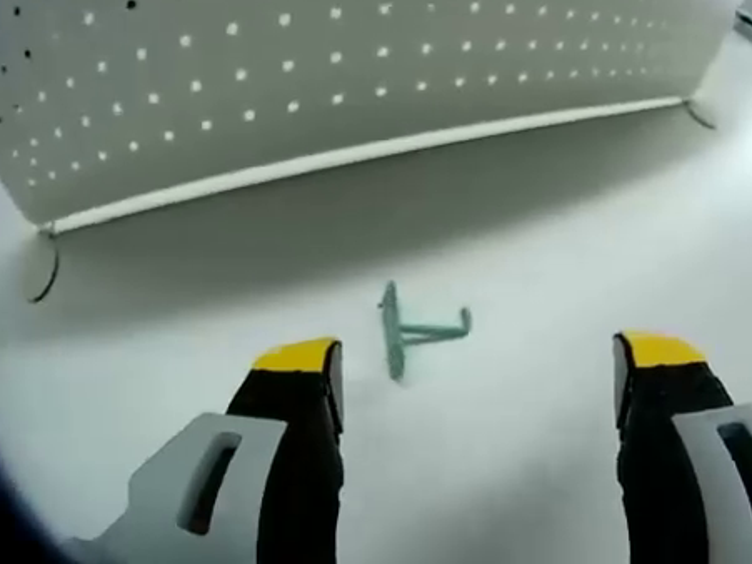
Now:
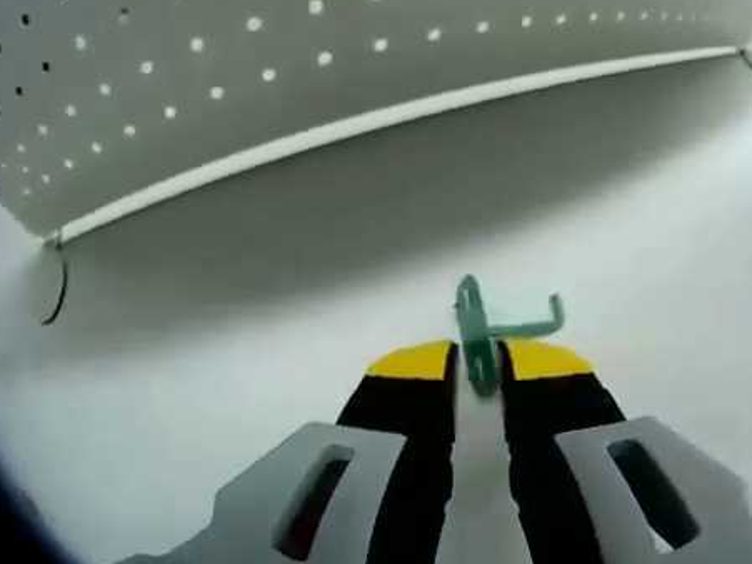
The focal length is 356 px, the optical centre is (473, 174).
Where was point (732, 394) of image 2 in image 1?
hidden
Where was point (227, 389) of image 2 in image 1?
[197, 365]
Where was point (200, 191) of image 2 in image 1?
[188, 203]
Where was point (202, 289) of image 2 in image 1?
[184, 283]
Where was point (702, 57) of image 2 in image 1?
[644, 108]
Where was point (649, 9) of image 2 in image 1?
[585, 66]
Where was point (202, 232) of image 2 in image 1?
[187, 237]
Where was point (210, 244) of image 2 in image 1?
[194, 247]
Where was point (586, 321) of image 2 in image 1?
[498, 331]
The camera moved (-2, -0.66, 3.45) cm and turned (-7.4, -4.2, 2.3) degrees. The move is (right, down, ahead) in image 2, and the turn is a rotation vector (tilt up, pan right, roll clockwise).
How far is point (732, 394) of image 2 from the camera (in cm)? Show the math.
Match in image 1: hidden, so can't triangulate
Estimated depth: about 11.0 cm
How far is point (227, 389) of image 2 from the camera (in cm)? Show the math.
Match in image 1: (197, 365)
Lens distortion: too large to triangulate
Estimated depth: about 9.6 cm
